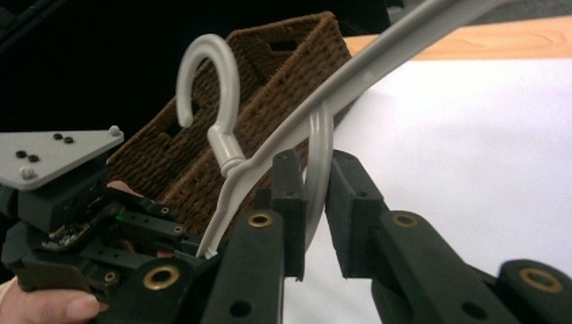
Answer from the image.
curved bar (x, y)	(319, 135)
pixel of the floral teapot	No floral teapot in view
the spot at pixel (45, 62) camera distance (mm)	790
